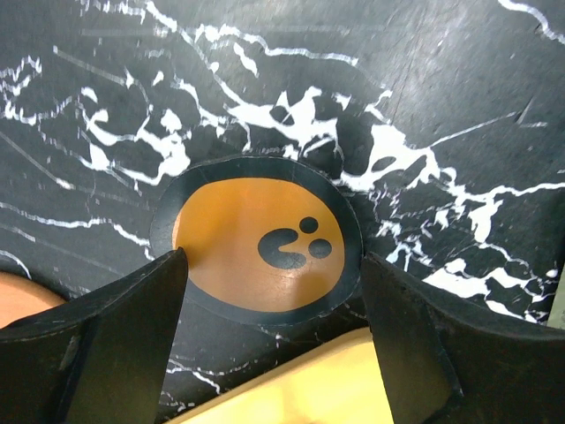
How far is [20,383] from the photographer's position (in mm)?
56

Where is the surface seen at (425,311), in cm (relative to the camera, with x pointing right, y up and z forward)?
(3.6, -2.4, 8.3)

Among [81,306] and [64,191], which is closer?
[81,306]

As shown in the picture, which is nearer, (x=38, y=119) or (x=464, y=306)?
(x=464, y=306)

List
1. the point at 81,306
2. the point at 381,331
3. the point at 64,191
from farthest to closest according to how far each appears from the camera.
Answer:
the point at 64,191 → the point at 381,331 → the point at 81,306

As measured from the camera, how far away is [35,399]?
6.0cm

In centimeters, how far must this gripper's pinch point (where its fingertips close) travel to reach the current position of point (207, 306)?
3.8

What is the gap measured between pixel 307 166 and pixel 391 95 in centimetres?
3.9

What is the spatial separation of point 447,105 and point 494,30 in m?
0.03

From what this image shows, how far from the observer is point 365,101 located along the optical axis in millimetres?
124

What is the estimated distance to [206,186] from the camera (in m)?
0.14

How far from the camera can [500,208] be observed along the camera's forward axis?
139mm

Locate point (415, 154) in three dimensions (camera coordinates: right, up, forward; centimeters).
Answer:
(5.3, 2.3, 13.1)

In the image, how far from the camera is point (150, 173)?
13.8cm

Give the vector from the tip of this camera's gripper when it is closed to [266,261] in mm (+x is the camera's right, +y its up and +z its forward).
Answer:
(-2, -1, -3)

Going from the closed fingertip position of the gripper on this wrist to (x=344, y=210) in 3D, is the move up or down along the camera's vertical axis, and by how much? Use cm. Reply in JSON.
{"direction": "up", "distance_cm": 2.0}

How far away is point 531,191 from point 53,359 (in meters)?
0.16

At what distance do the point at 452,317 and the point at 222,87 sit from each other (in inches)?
3.99

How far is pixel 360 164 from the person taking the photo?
0.13 m

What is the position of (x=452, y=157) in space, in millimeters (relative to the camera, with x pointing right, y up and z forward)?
(67, 22, 132)

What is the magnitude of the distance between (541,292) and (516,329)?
118 millimetres

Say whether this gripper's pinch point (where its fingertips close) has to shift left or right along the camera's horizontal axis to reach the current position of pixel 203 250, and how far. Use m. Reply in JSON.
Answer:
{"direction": "left", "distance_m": 0.029}

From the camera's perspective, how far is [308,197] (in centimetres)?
13.5

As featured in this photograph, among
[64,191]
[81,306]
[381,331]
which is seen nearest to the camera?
[81,306]

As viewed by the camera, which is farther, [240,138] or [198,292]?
[198,292]

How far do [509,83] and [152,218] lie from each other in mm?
145

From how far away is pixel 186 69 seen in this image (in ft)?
0.40
